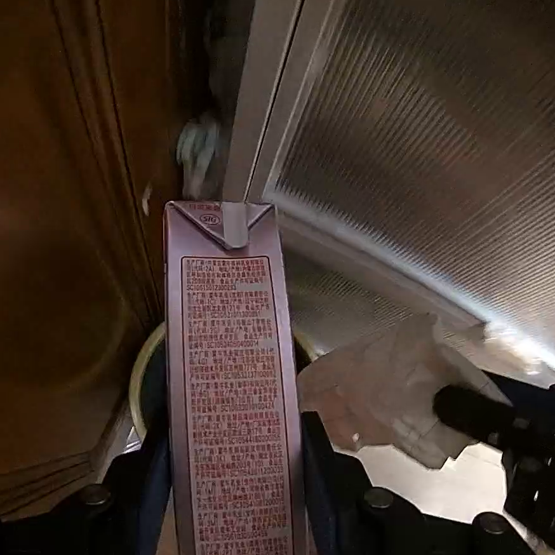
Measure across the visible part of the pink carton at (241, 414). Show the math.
Real size ≈ 3.5 cm
Edges: (170, 419), (298, 411)
Apparent size = √((298 − 170)² + (419 − 411)²) = 128 px
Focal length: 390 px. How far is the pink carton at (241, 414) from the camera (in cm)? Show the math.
Depth = focal length × real size ÷ apparent size = 390 × 3.5 ÷ 128 = 10.7 cm
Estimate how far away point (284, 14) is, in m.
0.133
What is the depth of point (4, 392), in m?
0.192
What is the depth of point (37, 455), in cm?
27.9
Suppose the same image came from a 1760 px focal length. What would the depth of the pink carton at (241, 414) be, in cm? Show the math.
Depth = focal length × real size ÷ apparent size = 1760 × 3.5 ÷ 128 = 48.1 cm
